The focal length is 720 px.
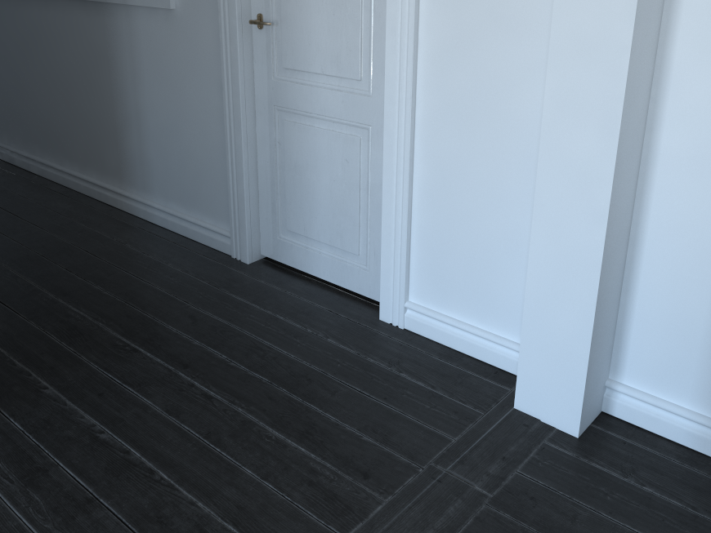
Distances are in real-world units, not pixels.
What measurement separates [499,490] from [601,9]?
1.34m

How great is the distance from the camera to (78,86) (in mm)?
4008

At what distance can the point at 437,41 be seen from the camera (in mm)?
2379

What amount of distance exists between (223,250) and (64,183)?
1.52 meters

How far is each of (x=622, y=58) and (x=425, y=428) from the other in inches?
49.4

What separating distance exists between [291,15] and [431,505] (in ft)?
6.28

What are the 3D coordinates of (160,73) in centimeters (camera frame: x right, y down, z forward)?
(-96, -95, 346)

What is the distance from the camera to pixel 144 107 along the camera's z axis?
3642mm

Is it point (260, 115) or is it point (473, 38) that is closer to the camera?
point (473, 38)

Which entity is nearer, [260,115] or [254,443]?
[254,443]

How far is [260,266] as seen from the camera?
11.2 ft

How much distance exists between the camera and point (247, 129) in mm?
3169

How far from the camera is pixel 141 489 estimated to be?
208 cm

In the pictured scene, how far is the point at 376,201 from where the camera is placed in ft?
9.42

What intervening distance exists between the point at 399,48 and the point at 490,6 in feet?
1.23

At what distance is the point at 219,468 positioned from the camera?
84.9 inches

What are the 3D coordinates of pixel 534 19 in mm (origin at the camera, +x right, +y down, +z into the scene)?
(544, -752, 2133)

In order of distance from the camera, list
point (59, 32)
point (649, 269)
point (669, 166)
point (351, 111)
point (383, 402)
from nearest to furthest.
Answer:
point (669, 166) < point (649, 269) < point (383, 402) < point (351, 111) < point (59, 32)

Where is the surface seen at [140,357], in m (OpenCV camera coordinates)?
(-0.79, 0.33, 2.68)

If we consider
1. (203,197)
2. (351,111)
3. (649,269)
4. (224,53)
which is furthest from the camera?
(203,197)

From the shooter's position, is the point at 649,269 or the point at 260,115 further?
the point at 260,115

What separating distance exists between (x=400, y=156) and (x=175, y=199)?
1559 mm

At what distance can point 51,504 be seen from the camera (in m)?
2.02
